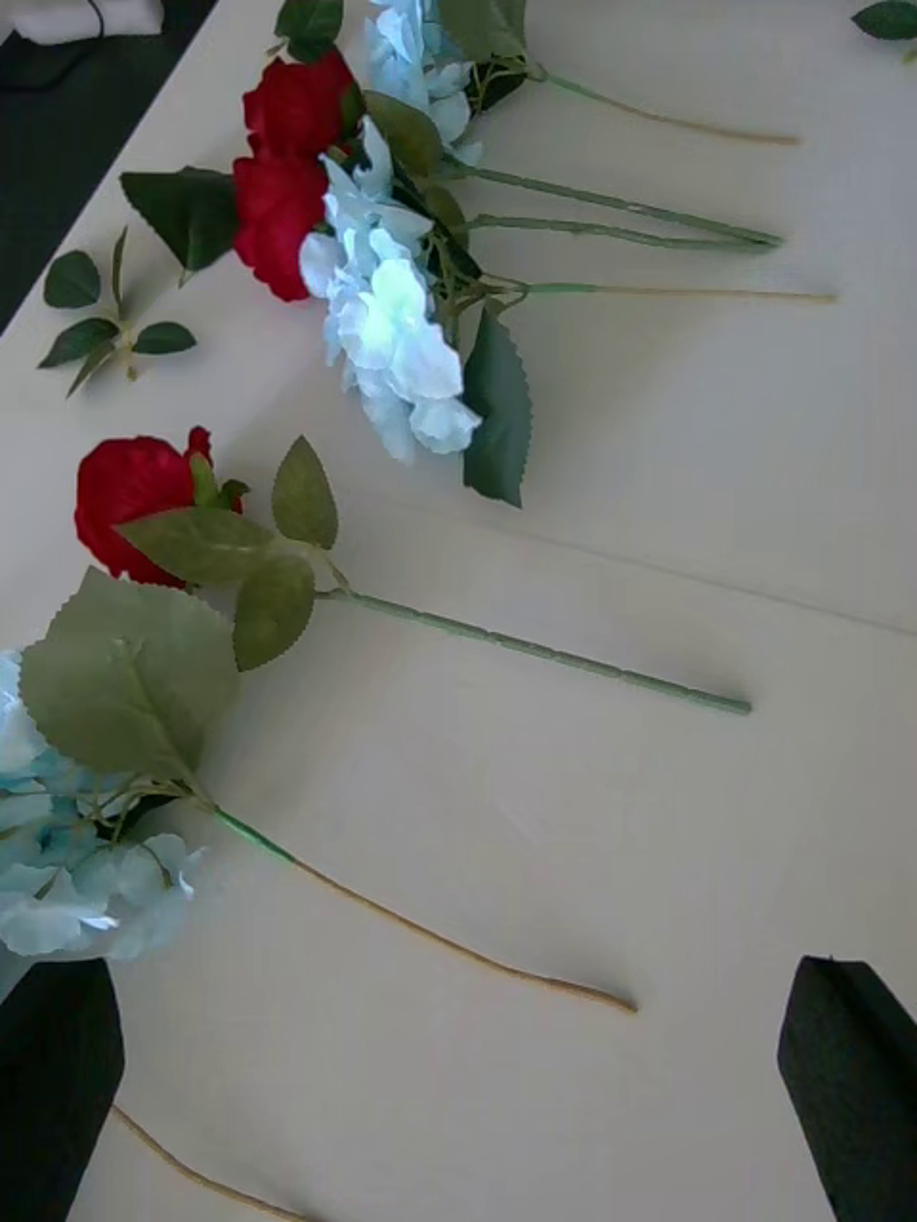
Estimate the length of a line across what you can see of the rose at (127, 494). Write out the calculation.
Physical span ≈ 5.5 cm
Edges: (77, 484), (184, 507)
Span in pixels = √((184 - 77)² + (507 - 484)²) = 109 px
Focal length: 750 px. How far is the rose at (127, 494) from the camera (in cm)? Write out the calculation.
Distance from the camera = focal length × physical span / span in pixels = 750 × 5.5 / 109 = 37.8 cm
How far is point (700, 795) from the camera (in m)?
0.336
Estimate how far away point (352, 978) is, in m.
0.332
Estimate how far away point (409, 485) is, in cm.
41.7
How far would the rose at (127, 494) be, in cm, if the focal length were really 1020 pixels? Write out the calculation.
Distance from the camera = focal length × physical span / span in pixels = 1020 × 5.5 / 109 = 51.5 cm
